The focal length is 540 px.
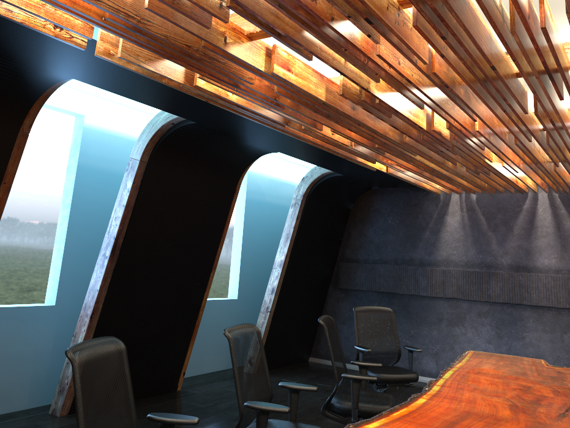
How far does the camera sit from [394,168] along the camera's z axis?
22.4 ft

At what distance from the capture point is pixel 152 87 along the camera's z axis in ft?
14.5

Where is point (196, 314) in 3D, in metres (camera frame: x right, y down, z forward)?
(-1.13, 1.27, 7.20)

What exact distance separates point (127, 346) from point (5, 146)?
2.80 metres

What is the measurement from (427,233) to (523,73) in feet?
19.6

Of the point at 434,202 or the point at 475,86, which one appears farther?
the point at 434,202

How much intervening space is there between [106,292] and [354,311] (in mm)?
2844

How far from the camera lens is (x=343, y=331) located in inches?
383

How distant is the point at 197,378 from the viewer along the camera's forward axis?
26.8ft

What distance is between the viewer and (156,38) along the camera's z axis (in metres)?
3.08

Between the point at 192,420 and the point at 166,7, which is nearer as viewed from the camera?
the point at 166,7

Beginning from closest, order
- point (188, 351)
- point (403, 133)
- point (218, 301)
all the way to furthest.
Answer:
point (403, 133) < point (188, 351) < point (218, 301)

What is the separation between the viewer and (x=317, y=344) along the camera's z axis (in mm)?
9976

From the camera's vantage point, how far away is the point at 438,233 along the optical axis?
29.3ft

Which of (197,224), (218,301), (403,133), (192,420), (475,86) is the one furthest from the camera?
(218,301)

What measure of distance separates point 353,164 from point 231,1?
4.87 meters

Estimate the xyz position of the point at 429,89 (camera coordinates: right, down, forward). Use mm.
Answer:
(1055, -898, 3815)

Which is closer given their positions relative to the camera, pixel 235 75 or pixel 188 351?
pixel 235 75

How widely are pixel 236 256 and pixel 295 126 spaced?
15.0 feet

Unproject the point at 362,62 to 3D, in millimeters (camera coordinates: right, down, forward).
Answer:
(477, -927, 3216)

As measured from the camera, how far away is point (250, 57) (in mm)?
3378

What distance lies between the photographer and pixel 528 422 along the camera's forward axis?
3526 millimetres

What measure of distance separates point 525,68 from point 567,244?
17.9ft
